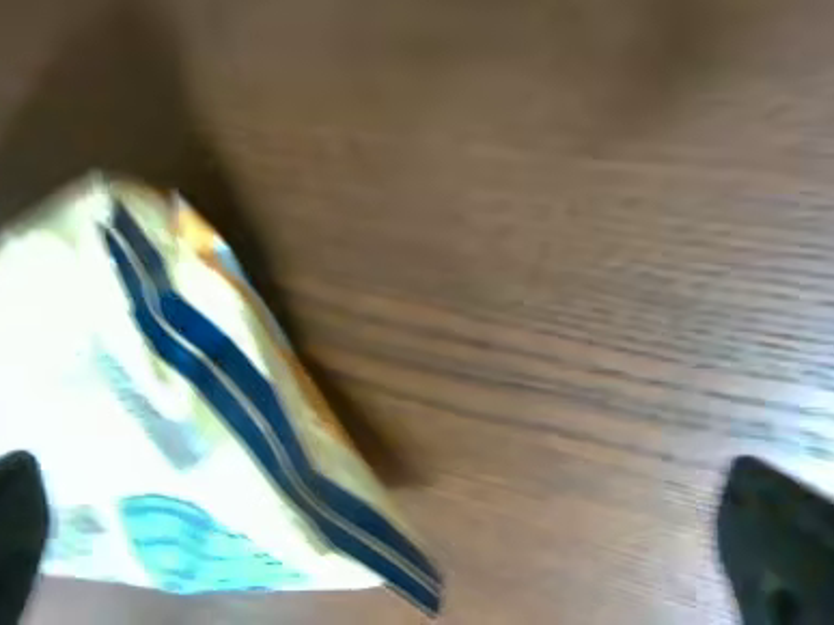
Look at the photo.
From the end effector fingertips to the bag at <80, 345> it is 0.096 metres.
